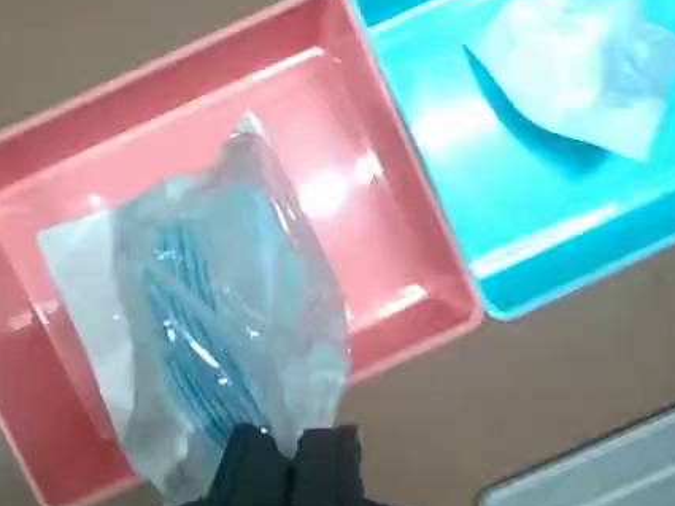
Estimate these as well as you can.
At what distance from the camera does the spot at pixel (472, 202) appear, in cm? 50.0 cm.
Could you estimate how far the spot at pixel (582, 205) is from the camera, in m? 0.504 m.
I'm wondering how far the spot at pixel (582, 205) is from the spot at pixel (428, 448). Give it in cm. 23.9 cm.
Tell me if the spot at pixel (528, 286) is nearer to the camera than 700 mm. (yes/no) Yes.
